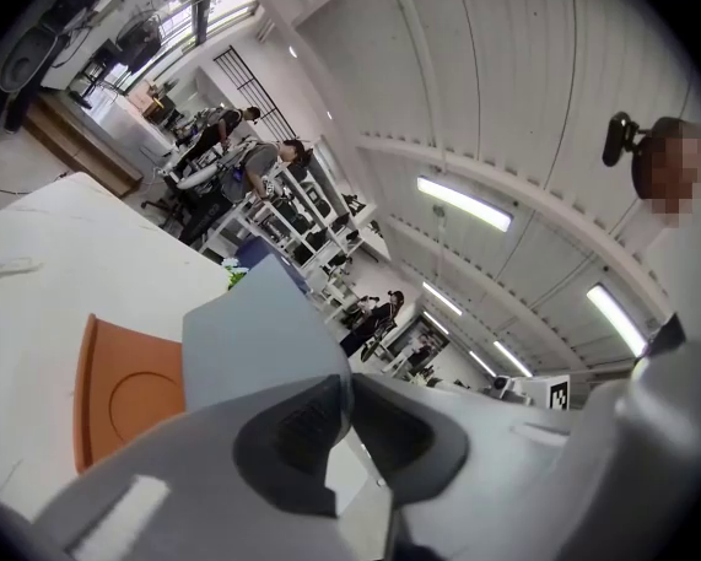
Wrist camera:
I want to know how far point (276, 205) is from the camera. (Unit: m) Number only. 2.2
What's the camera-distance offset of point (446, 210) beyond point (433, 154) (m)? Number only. 0.8
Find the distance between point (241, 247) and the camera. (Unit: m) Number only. 2.0
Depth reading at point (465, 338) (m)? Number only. 5.2
